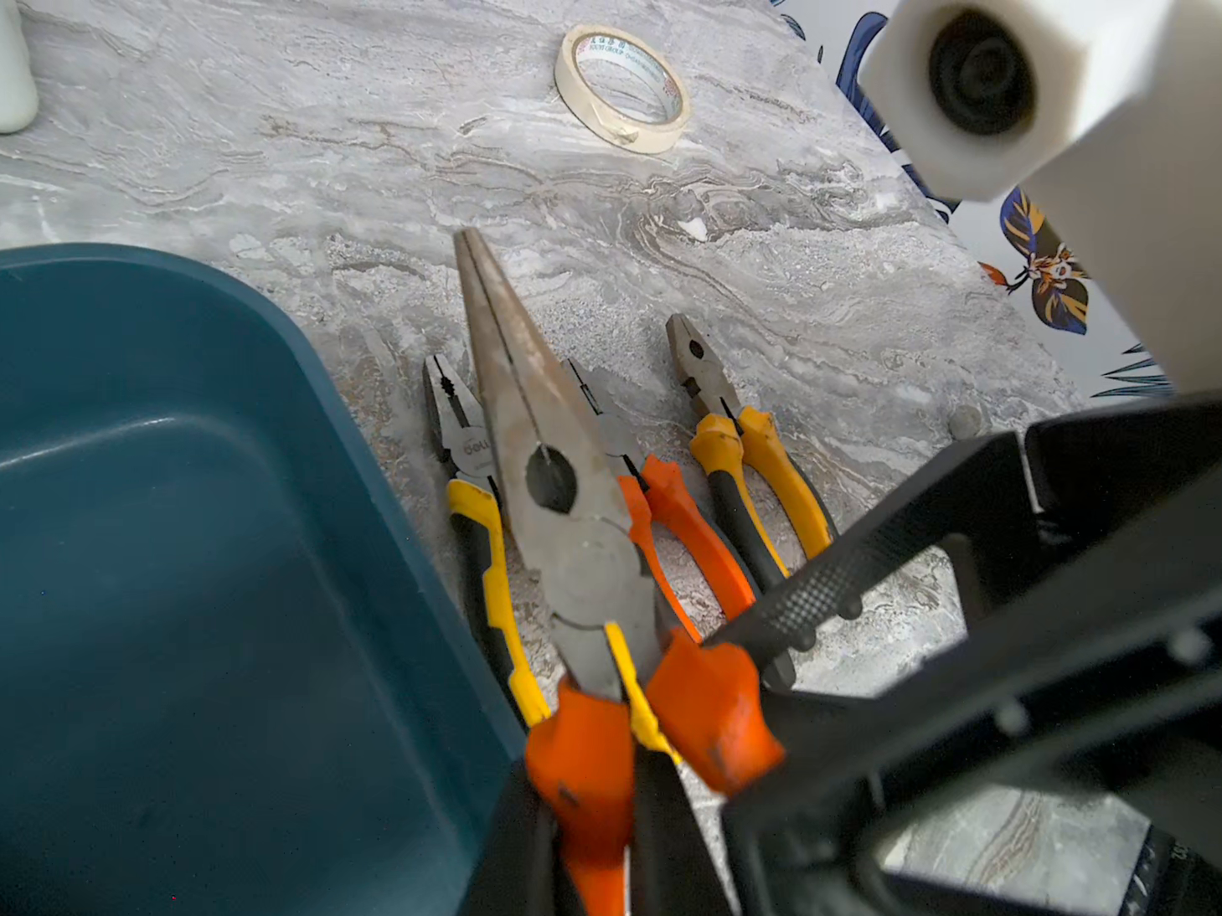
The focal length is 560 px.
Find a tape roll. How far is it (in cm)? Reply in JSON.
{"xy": [601, 64], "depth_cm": 38.9}
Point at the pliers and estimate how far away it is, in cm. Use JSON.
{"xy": [735, 434], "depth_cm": 26.8}
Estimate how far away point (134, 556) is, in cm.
17.3
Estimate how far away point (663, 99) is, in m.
0.398
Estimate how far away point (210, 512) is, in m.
0.186
